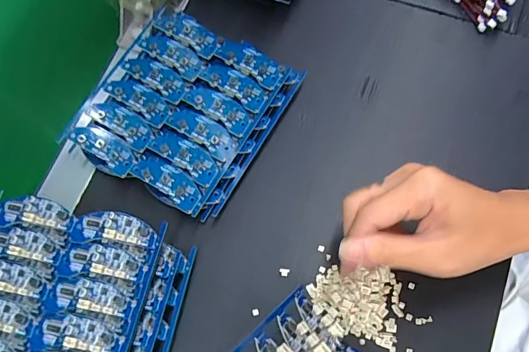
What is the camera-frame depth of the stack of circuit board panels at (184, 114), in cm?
36.4
